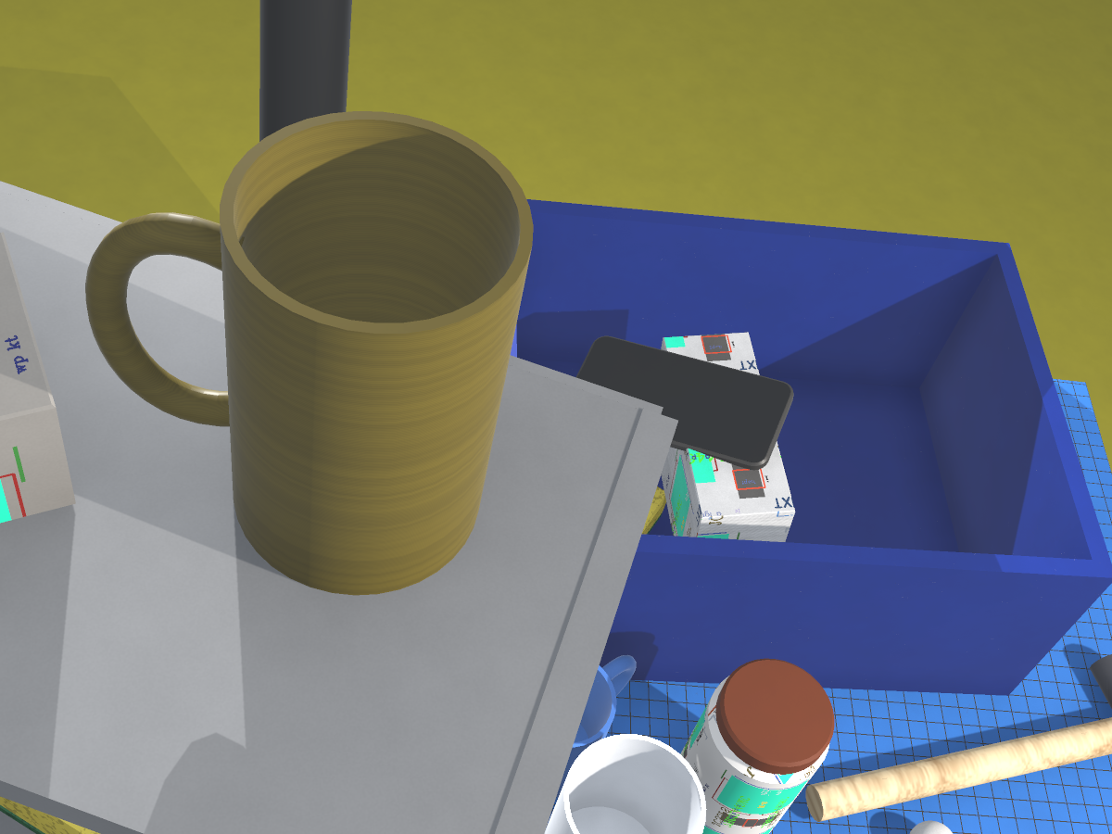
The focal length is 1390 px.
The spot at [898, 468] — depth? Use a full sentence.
From the lens, the spot at [898, 468] is about 114.2 cm away.
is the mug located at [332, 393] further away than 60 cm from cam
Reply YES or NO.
NO
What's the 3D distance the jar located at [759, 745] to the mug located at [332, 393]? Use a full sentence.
The distance of the jar located at [759, 745] from the mug located at [332, 393] is about 57.8 cm.
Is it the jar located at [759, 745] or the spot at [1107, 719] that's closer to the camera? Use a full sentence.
The nearer to the camera, of the jar located at [759, 745] and the spot at [1107, 719], is the jar located at [759, 745].
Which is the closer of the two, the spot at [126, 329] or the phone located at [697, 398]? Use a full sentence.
Between the spot at [126, 329] and the phone located at [697, 398], the lens is nearest to the spot at [126, 329].
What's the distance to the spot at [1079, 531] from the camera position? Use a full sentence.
The estimated depth of the spot at [1079, 531] from the camera is 92.2 cm.
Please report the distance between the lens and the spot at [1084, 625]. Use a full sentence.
In camera coordinates, the spot at [1084, 625] has a depth of 108.0 cm.
